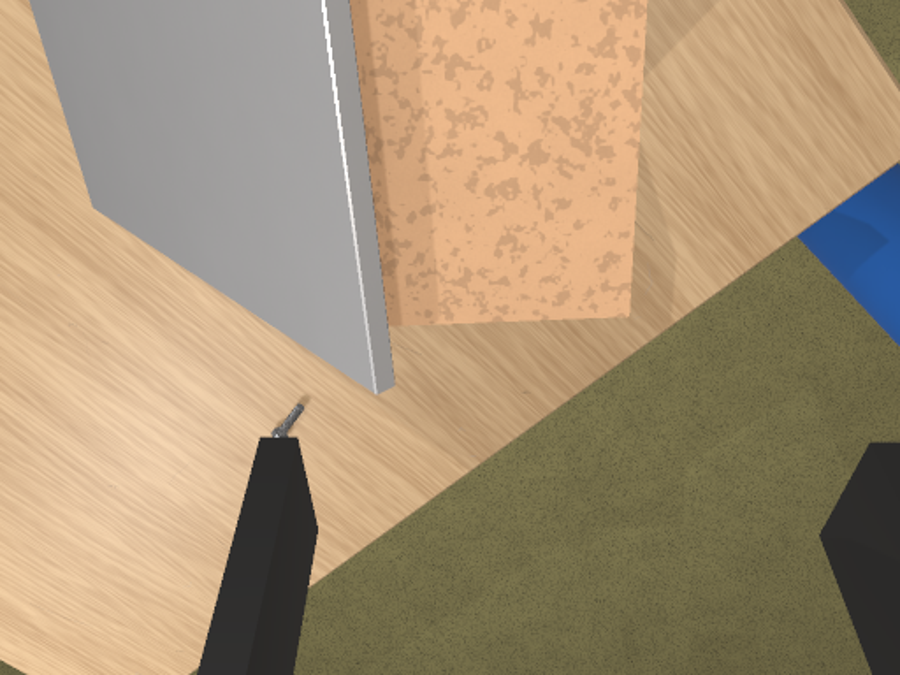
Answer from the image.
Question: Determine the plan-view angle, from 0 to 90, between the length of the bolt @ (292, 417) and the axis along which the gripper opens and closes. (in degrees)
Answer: About 54°

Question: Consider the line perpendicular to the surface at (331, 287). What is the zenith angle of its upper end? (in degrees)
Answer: About 47°

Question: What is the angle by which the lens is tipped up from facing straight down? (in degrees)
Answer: About 30°

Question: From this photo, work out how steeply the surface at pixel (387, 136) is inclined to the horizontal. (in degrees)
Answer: About 0°

